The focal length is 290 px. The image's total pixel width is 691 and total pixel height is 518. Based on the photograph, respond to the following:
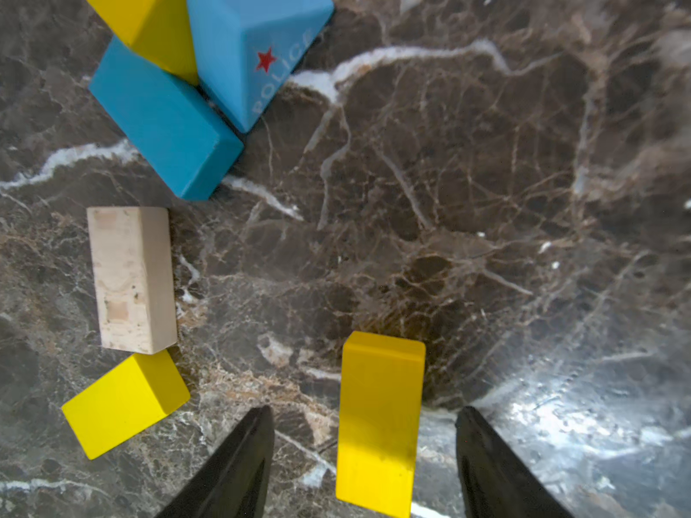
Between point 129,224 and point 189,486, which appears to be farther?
point 129,224

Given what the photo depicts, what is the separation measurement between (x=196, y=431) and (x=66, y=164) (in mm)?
140

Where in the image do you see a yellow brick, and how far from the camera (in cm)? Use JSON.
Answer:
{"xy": [378, 421], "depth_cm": 9.3}

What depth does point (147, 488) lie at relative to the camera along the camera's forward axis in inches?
6.44

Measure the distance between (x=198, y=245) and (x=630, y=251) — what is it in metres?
0.162

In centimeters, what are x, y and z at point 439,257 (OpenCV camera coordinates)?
(3.4, -0.1, 10.3)

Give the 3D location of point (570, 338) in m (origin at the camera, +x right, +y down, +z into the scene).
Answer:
(0.076, 0.025, 0.093)

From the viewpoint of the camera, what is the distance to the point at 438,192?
100 millimetres

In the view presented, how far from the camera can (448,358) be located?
0.106 meters

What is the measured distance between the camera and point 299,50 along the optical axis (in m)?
0.105

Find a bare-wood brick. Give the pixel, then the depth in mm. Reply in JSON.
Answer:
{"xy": [131, 280], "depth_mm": 127}

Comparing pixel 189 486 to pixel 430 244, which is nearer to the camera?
pixel 189 486

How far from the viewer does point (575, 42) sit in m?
0.084

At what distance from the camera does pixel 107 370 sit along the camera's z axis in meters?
0.161

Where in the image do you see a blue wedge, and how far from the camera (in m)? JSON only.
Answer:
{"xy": [255, 58], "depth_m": 0.095}

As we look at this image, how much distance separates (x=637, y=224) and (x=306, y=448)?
146mm

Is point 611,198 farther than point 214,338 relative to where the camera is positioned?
No

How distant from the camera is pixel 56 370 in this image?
173mm

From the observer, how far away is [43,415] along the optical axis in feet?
0.598

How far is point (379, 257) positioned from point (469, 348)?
46 mm
